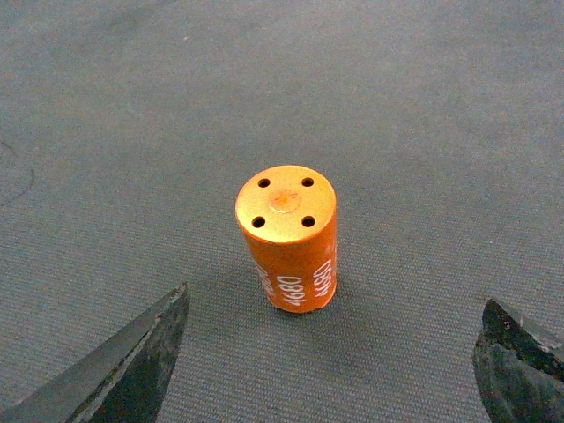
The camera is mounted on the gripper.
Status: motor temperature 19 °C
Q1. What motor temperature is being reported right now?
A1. The reported motor temperature is 19 °C.

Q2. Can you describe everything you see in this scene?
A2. A small orange cylindrical object stands upright on a plain dark grey surface, with four dark holes in its top and pale lettering on its side. Two dark, ridged gripper fingers reach in from the lower left and lower right. A thin dark curved line shows at the left edge.

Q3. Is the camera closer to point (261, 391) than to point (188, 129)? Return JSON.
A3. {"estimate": true}

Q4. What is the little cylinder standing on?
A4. It is standing on a dark grey surface.

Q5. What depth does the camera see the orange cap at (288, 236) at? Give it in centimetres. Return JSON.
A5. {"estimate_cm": 15.1}

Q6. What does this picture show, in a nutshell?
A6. It shows a small orange cylinder with holes in its top on a dark grey surface, with two dark gripper fingers at the lower edges.

